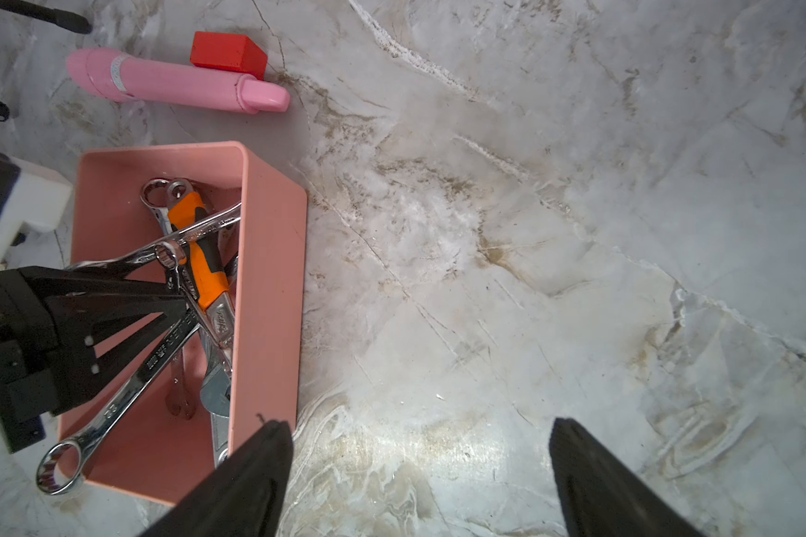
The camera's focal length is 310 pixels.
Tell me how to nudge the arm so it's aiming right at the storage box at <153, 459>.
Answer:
left 21.4 centimeters / down 15.4 centimeters
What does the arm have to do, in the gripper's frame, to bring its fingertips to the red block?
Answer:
left 17.5 centimeters / up 11.7 centimeters / forward 26.3 centimeters
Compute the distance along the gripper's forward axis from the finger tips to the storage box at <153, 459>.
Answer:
about 8.9 centimeters
